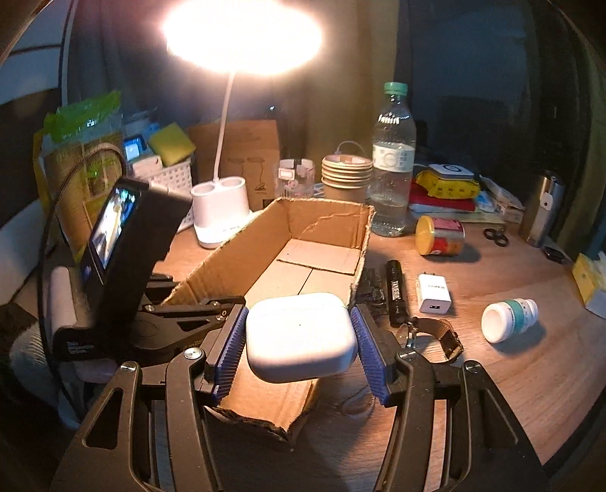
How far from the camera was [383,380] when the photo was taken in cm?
6.5

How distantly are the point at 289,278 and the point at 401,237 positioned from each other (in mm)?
198

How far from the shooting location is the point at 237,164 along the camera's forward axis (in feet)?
1.220

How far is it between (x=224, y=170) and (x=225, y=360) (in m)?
0.366

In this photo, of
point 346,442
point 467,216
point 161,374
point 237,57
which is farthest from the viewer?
point 467,216

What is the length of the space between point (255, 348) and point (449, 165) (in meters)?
0.498

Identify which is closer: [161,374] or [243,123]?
[161,374]

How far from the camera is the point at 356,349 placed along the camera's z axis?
100mm

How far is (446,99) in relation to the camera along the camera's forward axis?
439mm

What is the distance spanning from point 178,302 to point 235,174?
0.277 m

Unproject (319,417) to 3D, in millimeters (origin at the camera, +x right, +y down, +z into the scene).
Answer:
(15, 133, 145)

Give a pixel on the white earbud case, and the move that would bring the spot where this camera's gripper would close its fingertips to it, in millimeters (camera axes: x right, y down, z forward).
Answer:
(301, 337), offset (-1, 5, -30)

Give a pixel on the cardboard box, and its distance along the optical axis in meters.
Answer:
[318,242], 0.329 meters

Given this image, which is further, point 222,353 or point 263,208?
point 263,208

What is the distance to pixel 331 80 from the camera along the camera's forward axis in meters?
0.370

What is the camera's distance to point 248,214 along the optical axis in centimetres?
38.3

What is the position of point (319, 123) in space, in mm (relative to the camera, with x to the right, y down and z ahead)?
(39, -252, 428)

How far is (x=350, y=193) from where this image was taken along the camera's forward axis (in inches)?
12.34

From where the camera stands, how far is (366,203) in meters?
0.344
